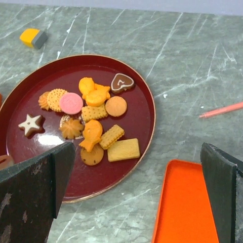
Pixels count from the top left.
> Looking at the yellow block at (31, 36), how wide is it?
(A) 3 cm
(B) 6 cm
(B)
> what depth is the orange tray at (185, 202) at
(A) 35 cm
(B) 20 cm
(A)
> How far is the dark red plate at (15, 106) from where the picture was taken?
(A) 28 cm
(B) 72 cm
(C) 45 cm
(C)
